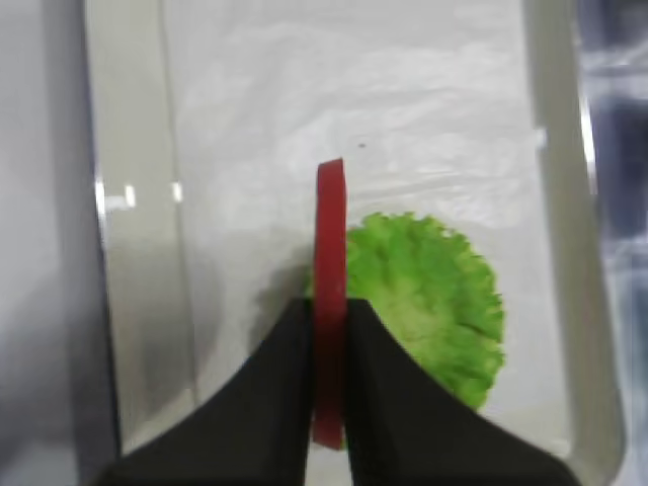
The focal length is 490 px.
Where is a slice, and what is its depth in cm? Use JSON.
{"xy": [329, 254], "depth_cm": 11.3}
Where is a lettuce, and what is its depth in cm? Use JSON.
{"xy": [430, 298], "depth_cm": 24.8}
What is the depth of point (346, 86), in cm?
26.2
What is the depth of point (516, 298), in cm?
28.1
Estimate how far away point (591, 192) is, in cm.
27.2
